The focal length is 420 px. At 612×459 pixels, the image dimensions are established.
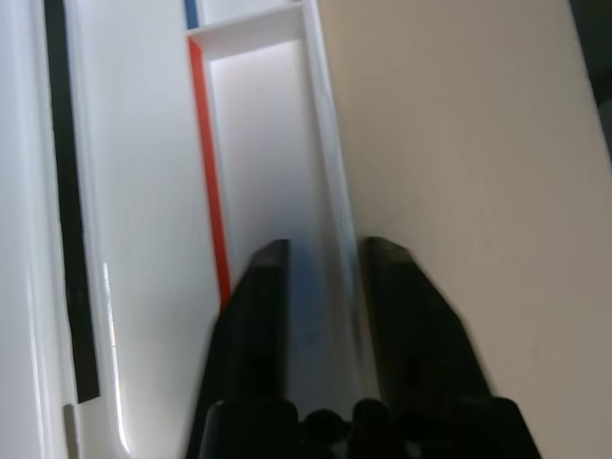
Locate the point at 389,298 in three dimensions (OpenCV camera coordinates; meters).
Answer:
(0.019, 0.015, 0.093)

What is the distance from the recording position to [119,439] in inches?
4.88

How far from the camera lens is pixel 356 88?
133 millimetres

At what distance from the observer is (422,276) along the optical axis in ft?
0.319

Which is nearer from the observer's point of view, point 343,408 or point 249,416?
point 249,416

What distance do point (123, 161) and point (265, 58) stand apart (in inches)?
2.30

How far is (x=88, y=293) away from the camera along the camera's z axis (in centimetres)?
13.2

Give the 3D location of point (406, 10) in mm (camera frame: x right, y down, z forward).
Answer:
(32, -70, 134)

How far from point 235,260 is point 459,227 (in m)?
0.069

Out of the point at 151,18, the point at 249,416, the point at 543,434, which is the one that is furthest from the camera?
the point at 151,18

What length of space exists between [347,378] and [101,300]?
0.272 ft

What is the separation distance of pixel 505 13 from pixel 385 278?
0.094m

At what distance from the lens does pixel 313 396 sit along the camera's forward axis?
4.58 inches

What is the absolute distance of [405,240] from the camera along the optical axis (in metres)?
0.126

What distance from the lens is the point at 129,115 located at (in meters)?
0.140

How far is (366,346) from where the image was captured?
4.55 inches

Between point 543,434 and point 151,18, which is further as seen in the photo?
point 151,18

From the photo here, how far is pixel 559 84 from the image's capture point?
0.409ft

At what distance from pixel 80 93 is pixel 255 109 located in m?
0.063

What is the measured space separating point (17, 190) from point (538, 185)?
0.154 metres

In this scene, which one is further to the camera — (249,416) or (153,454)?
(153,454)

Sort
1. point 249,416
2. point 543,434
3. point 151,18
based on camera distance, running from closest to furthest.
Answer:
point 249,416
point 543,434
point 151,18

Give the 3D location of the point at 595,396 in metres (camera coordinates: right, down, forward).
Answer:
(0.079, 0.045, 0.113)
